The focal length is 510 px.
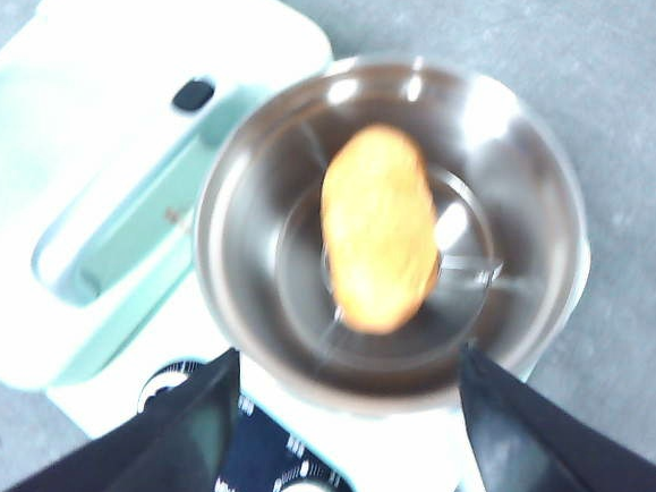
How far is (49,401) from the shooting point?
0.343 m

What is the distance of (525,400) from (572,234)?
12.3cm

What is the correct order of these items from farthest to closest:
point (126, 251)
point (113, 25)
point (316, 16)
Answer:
point (316, 16) > point (113, 25) > point (126, 251)

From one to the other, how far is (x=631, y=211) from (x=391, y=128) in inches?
7.94

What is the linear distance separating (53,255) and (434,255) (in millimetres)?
165

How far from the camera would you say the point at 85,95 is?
0.295 meters

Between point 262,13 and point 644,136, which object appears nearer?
point 262,13

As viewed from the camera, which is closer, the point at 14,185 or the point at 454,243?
the point at 454,243

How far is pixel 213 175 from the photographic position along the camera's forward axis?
0.212 metres

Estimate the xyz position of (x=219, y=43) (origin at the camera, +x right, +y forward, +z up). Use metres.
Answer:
(-0.062, 0.294, 0.116)

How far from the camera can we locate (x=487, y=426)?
9.8cm

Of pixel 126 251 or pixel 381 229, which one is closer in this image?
pixel 381 229

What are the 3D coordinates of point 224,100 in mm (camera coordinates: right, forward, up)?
(-49, 244, 69)

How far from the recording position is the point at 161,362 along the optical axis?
0.285 metres

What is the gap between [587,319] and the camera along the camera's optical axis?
322 mm

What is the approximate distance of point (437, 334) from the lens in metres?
0.232

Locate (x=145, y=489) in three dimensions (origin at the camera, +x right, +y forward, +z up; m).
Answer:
(-0.027, 0.079, -0.037)

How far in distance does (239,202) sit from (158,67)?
0.121m

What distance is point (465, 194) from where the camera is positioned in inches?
9.64

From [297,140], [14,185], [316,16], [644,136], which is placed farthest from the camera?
[316,16]

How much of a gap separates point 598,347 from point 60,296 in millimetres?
307

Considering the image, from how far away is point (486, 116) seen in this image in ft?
0.699

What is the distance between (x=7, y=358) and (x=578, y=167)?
36.0 centimetres
